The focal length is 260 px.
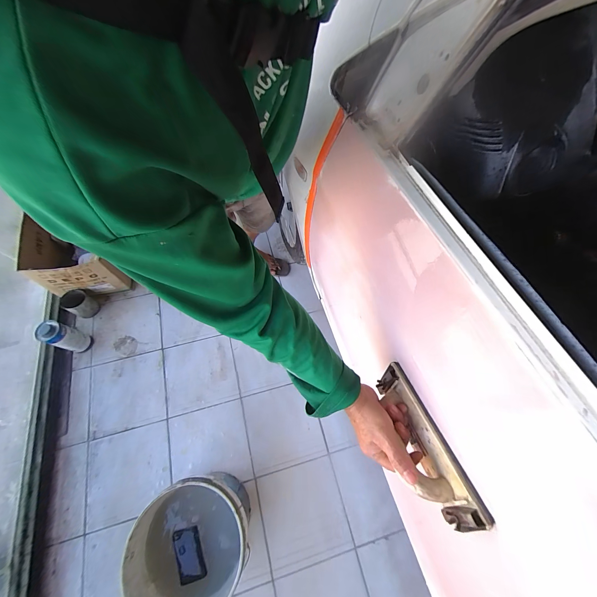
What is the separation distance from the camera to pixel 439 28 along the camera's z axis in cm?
33.9

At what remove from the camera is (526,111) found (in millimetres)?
400

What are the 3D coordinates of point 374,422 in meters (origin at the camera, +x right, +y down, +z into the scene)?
(0.111, 0.181, 0.383)

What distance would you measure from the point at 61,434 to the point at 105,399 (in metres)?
0.17

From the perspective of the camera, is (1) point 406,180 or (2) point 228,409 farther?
(2) point 228,409

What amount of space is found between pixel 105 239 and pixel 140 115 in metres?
0.09

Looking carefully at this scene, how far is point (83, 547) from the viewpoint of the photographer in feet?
3.04

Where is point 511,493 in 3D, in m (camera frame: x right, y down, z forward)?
(0.247, 0.225, 0.303)

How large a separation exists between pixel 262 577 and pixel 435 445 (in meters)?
0.98

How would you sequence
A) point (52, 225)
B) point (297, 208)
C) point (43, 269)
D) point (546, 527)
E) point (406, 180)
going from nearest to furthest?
point (52, 225), point (546, 527), point (406, 180), point (297, 208), point (43, 269)

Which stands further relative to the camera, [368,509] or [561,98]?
[368,509]

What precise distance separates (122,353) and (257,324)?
1.10m

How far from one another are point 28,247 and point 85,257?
171mm

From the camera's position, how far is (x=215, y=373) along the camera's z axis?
3.799 ft

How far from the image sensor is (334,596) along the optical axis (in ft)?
2.95

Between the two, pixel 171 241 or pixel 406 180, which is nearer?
pixel 171 241

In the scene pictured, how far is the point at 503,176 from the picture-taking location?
0.41 metres

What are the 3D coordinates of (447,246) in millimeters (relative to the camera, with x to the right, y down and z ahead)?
(193, -68, 341)

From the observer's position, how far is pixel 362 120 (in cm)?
48.3

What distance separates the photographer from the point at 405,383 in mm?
427

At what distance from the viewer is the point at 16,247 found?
972mm

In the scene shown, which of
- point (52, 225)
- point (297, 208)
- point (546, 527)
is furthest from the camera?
point (297, 208)

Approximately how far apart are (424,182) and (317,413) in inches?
15.13
